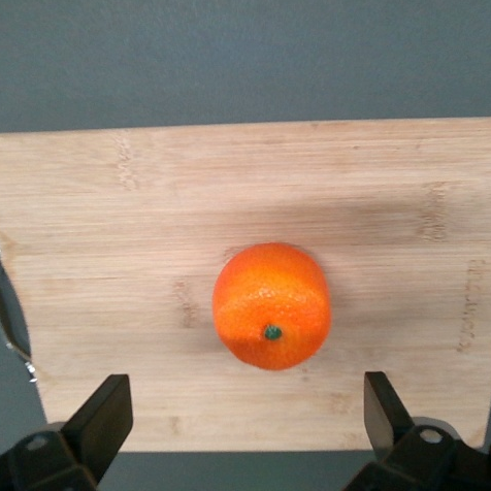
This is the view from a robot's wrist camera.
(1) I'm about to grab the orange located at (271,306). How wide is it?
Solution: 6.4 centimeters
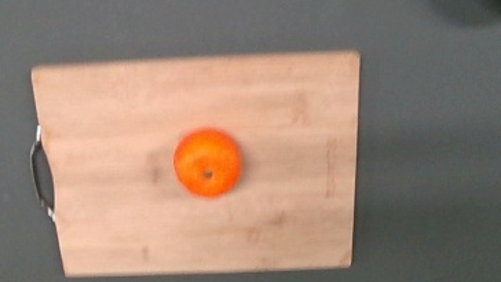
(2) I'm about to grab the board located at (119,208). How wide is it?
Solution: 32.4 centimeters
